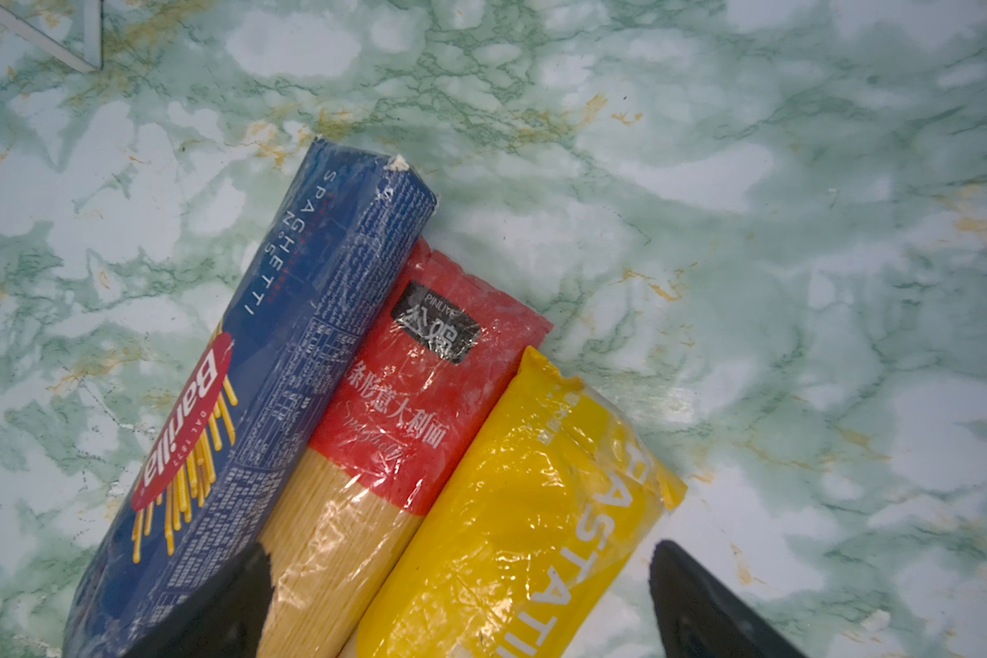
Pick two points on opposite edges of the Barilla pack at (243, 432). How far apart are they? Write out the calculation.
Real size ≈ 6.1 cm
Edge pixels: (177, 397), (297, 461)
Size in the image = √((297 − 177)² + (461 − 397)²) = 136 px
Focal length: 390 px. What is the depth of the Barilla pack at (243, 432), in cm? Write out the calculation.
Depth = focal length × real size ÷ size in the image = 390 × 6.1 ÷ 136 = 17.5 cm
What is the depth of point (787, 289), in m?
0.17
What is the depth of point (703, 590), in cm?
7.5
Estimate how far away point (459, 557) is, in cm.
16.5
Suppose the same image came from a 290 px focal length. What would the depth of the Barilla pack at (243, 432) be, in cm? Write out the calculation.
Depth = focal length × real size ÷ size in the image = 290 × 6.1 ÷ 136 = 13.0 cm
